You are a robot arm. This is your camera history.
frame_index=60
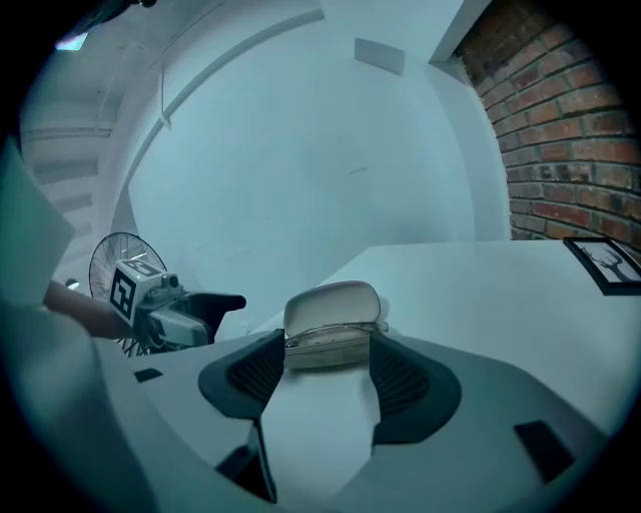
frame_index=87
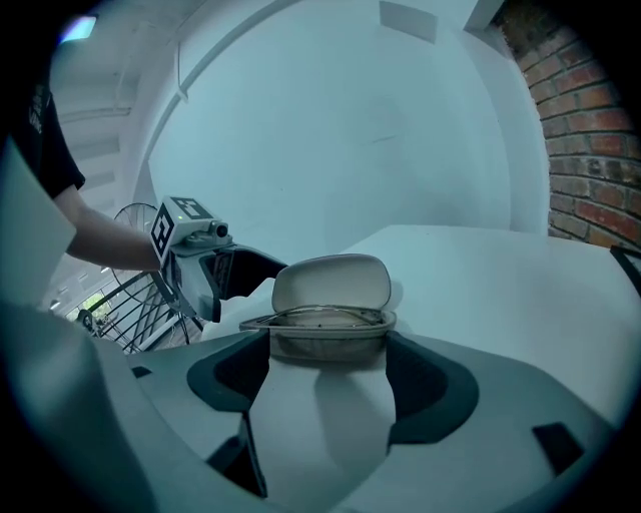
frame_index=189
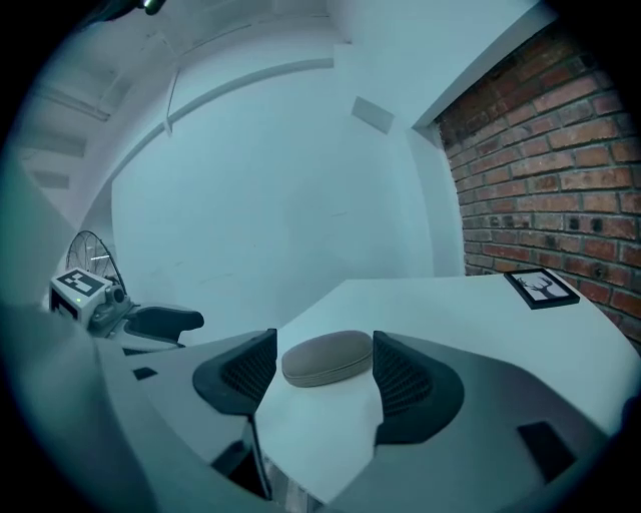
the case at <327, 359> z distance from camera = 207 millimetres
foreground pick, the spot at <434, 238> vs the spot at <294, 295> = the spot at <434, 238>
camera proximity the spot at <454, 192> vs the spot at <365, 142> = the spot at <454, 192>
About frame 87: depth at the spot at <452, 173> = 405 millimetres
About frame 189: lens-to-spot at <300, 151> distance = 690 millimetres
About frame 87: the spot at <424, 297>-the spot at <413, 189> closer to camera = the spot at <424, 297>
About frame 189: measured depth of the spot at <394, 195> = 715 millimetres
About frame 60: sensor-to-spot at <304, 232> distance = 696 millimetres
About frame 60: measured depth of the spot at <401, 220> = 595 millimetres
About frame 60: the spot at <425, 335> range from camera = 167 millimetres
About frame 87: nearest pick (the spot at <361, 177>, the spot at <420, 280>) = the spot at <420, 280>
